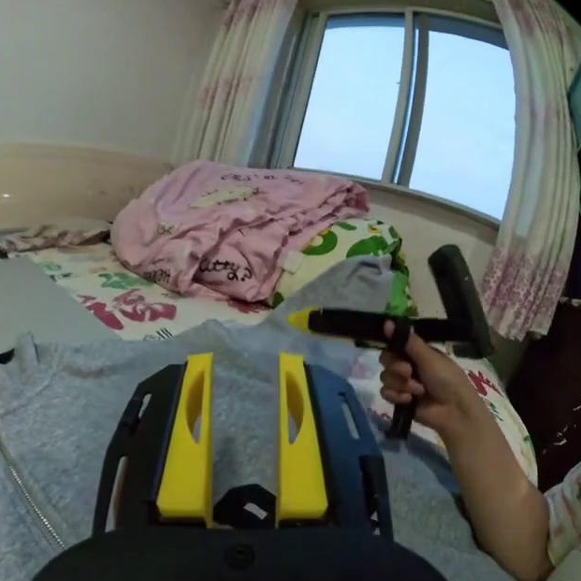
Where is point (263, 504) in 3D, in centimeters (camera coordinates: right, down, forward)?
(-2.3, 24.1, 23.4)

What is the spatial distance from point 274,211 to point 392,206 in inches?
44.89

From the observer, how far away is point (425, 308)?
1.757 meters

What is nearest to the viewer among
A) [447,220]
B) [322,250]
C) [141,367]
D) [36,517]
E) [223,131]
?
[36,517]

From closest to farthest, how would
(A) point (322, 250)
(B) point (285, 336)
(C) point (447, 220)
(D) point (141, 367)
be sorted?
(D) point (141, 367), (B) point (285, 336), (A) point (322, 250), (C) point (447, 220)

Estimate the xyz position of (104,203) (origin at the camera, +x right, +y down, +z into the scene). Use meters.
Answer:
(-1.757, -0.958, 2.157)

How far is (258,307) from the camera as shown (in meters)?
1.022

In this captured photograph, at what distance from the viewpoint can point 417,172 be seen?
2.027 metres

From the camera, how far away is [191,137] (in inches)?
99.04

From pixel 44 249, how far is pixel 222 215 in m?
1.223

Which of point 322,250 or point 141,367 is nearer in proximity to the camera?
point 141,367

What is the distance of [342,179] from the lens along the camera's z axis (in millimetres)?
1451

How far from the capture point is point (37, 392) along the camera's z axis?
0.255m

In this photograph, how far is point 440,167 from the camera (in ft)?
6.282

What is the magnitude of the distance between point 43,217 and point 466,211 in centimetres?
330.4

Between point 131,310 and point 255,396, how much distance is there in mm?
480

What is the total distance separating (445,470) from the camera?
36.7 centimetres

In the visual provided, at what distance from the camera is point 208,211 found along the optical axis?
1.180 meters

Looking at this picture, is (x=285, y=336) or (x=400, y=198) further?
(x=400, y=198)

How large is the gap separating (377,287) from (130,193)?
2610 mm

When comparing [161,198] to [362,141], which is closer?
[161,198]

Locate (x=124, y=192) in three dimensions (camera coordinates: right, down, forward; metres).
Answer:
(-1.625, -1.099, 2.327)

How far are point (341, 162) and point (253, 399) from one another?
2439mm
